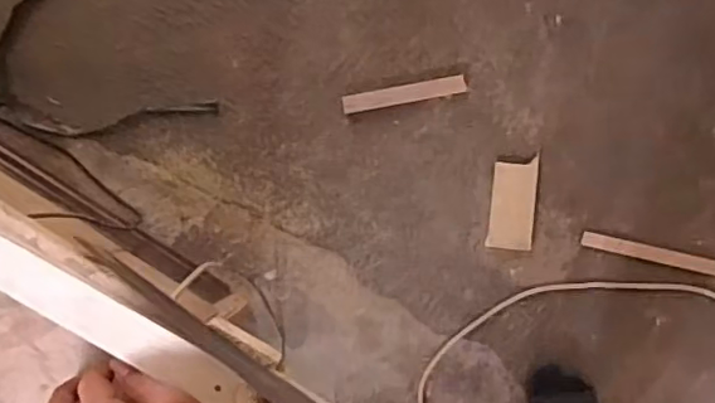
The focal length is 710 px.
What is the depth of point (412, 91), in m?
1.330
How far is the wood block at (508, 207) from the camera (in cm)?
133.5
